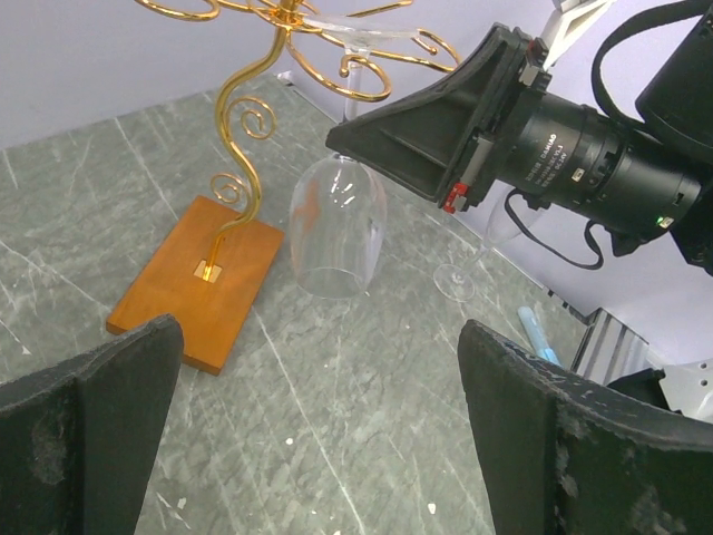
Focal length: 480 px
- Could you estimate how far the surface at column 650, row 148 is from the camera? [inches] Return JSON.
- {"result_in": 10.5}
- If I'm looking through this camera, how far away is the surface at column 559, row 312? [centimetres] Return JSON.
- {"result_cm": 76.1}
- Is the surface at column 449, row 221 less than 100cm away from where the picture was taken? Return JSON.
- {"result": true}
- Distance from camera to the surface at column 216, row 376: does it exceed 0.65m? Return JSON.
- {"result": false}
